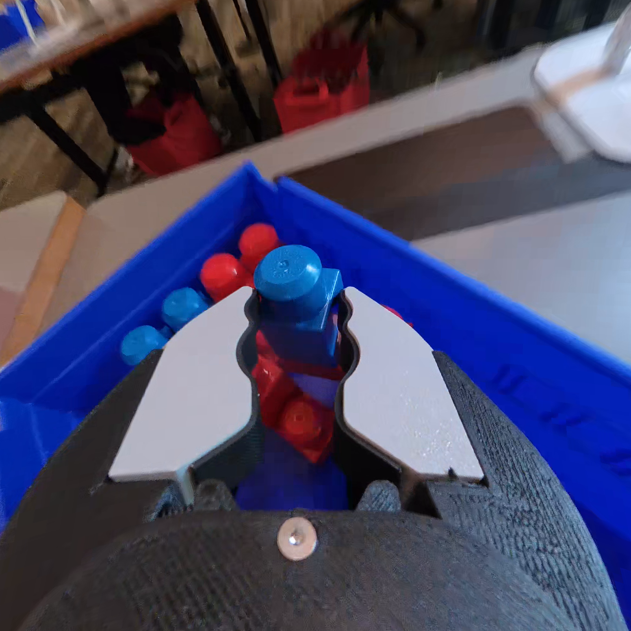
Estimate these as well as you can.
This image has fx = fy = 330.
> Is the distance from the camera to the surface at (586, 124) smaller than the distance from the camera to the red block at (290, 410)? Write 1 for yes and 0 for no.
0
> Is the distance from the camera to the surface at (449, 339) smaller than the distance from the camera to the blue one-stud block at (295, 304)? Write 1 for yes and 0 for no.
0
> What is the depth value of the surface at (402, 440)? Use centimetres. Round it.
7
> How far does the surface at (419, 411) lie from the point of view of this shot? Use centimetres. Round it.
8
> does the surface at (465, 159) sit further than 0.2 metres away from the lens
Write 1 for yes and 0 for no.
1
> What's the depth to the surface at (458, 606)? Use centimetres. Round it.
4
